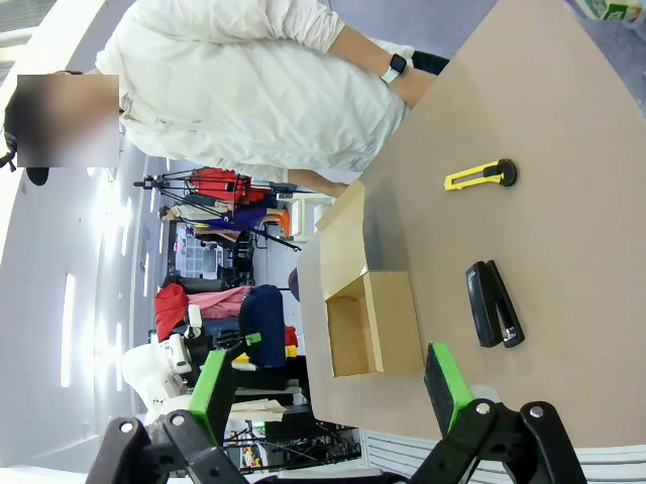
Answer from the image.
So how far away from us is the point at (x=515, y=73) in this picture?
407 millimeters.

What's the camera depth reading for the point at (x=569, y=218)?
Somewhere near 349 millimeters.

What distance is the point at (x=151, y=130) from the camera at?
It's about 749 millimeters away.

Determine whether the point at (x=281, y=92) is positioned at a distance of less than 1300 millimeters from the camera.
Yes

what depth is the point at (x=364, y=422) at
Its depth is about 819 millimeters.

